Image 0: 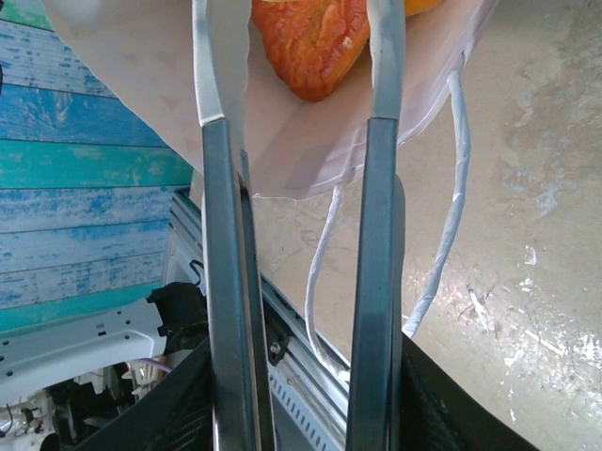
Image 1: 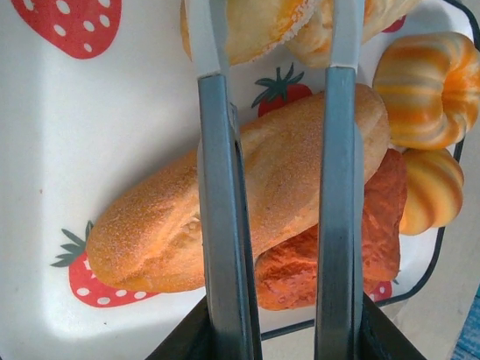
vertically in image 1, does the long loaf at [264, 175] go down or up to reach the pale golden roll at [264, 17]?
up
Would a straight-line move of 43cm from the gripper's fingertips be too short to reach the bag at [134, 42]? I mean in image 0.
no
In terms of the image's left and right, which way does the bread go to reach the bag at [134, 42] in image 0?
left
